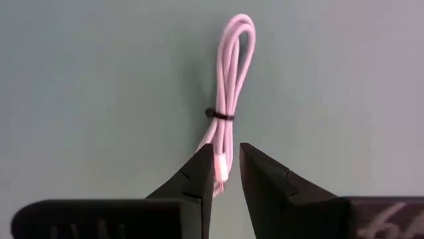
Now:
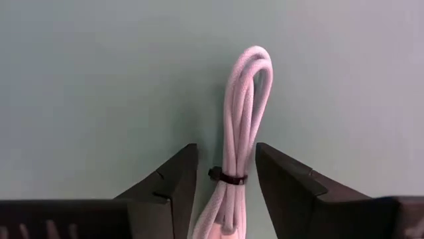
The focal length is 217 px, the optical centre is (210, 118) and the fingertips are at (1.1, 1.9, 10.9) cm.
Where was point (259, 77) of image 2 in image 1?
[245, 41]
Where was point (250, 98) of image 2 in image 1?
[236, 53]
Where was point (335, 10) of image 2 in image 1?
out of view
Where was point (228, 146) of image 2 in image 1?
[220, 90]
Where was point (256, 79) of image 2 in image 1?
[242, 41]
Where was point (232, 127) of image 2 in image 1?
[222, 74]
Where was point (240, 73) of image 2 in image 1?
[228, 33]
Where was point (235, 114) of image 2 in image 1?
[224, 65]
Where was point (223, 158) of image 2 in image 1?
[216, 100]
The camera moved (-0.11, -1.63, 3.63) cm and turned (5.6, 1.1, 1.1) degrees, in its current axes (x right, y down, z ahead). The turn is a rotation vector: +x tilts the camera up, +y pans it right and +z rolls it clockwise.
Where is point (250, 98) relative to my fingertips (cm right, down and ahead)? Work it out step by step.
Match in image 1: (236, 53)
Lens distortion: small
Without the rotation = (236, 53) rotated by (-5.6, -1.1, -1.1) degrees = (230, 75)
Parallax in y = 75 - 98 = -23 px
Pixels from centre = 75 - 118 = -43 px
Depth = (focal length * move down - pixels from centre * move ahead) / parallax = (217 * (-1.63) - (-43) * 3.63) / (-23) = (-353.71 - (-156.09)) / (-23) = -197.62 / (-23) = 8.6 cm
Right of the camera = (x - centre x) * depth / focal length = (250 - 210) * 8.6 / 217 = 1.6 cm
Down from the camera = (y - centre y) * depth / focal length = (98 - 118) * 8.6 / 217 = -0.8 cm
From the fingertips = (right, down, depth) - fingertips = (1.6, -0.8, 8.6) - (1.1, 1.9, 10.9) = (0.5, -2.7, -2.3) cm
Between the fingers? no
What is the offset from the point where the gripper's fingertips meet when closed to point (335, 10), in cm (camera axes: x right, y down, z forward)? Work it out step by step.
Match in image 1: out of view, so can't triangulate
Estimated depth ~ 11.4 cm
Right of the camera = (x - centre x) * depth / focal length = (335 - 210) * 11.4 / 217 = 6.6 cm
Down from the camera = (y - centre y) * depth / focal length = (10 - 118) * 11.4 / 217 = -5.7 cm
From the fingertips = (right, down, depth) - fingertips = (6.6, -5.7, 11.4) - (1.1, 1.9, 10.9) = (5.5, -7.6, 0.5) cm
Between the fingers? no
